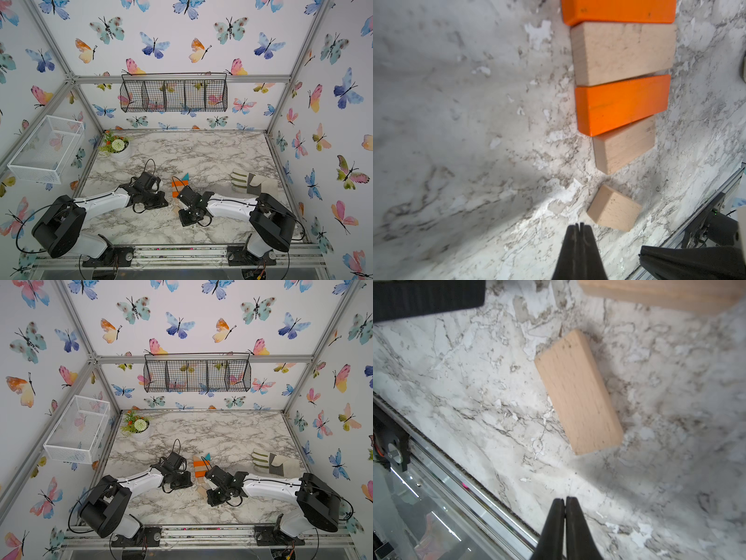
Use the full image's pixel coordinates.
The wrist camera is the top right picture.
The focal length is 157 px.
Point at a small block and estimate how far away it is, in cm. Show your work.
Location: (614, 211)
Opposite edges: (605, 226), (623, 194)
Apparent size = √((623 - 605)² + (226 - 194)²) = 37 px
Actual size ≈ 3.1 cm
Distance from the camera = focal length × actual size / apparent size = 157 × 3.1 / 37 = 13.2 cm
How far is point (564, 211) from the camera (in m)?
0.12
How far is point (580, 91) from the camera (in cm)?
9.6
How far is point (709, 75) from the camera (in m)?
0.20
